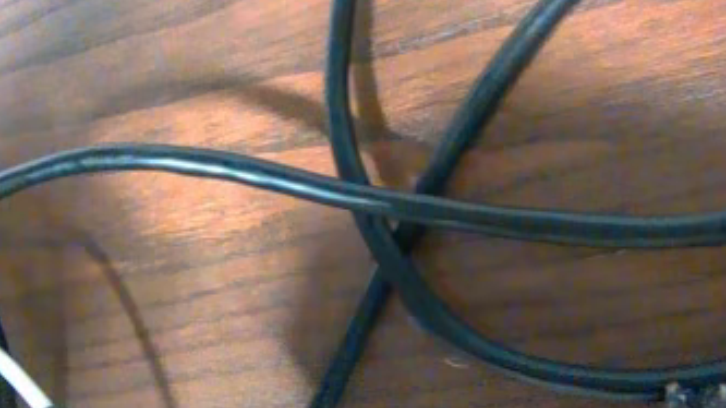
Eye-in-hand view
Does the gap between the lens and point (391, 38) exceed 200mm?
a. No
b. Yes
a. No
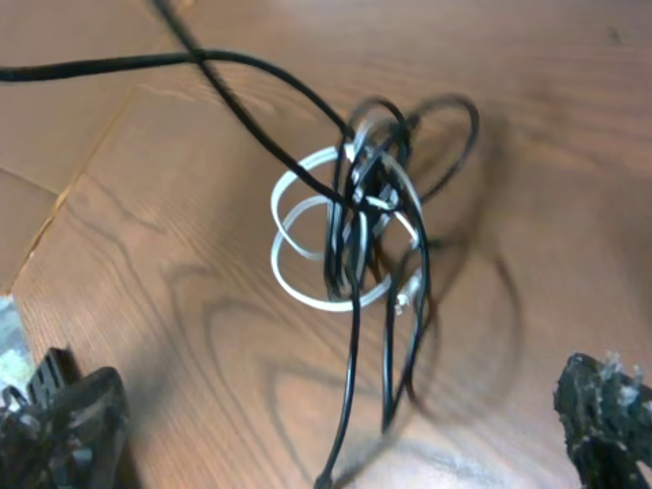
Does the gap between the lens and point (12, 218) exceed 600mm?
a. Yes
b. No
a. Yes
